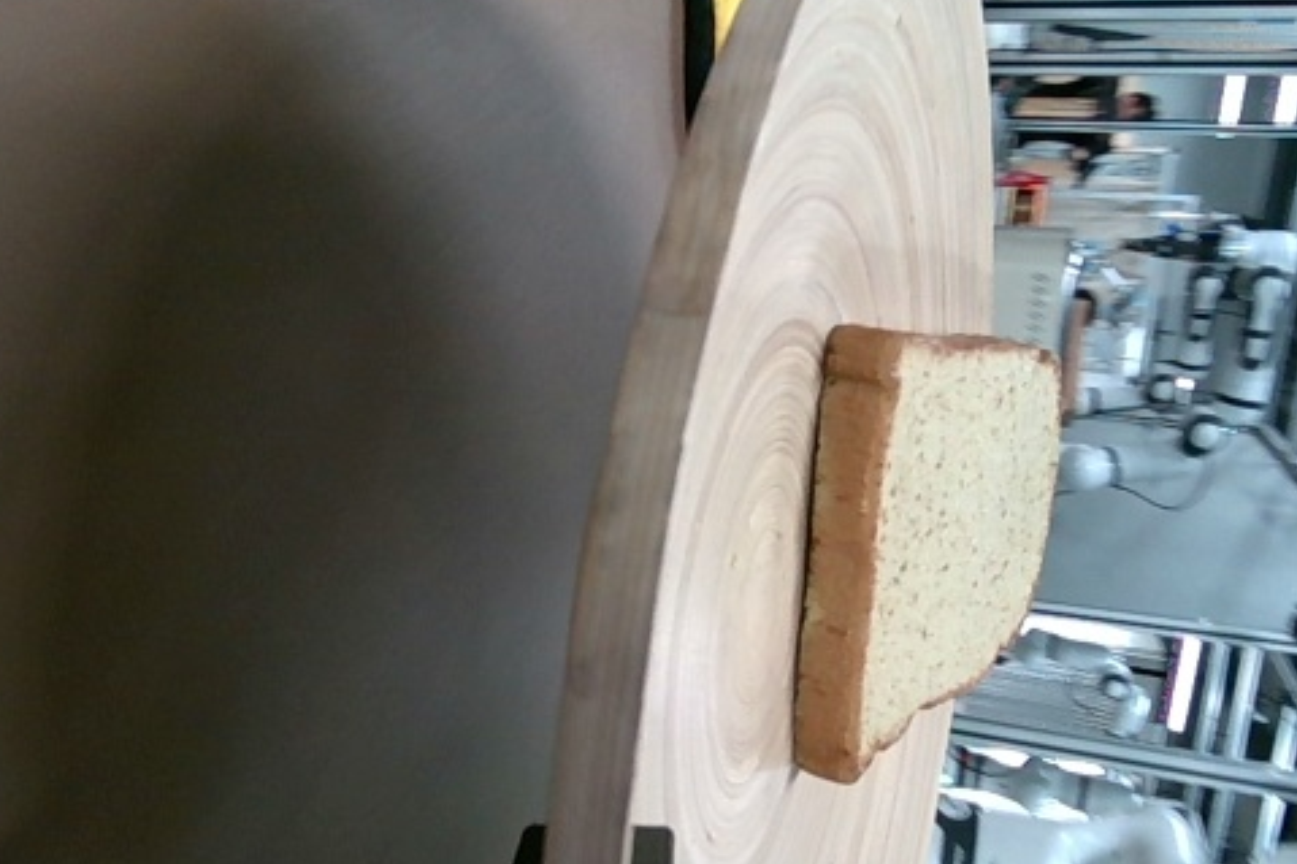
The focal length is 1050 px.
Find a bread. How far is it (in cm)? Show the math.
Pixel: (938, 437)
Opposite edges: (914, 714), (946, 336)
Apparent size = √((946 − 914)² + (714 − 336)²) = 379 px
Physical size ≈ 8.5 cm
Depth = focal length × physical size ÷ apparent size = 1050 × 8.5 ÷ 379 = 23.5 cm
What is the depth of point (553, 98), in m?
0.276
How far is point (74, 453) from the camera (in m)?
0.144
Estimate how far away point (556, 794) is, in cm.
9.6
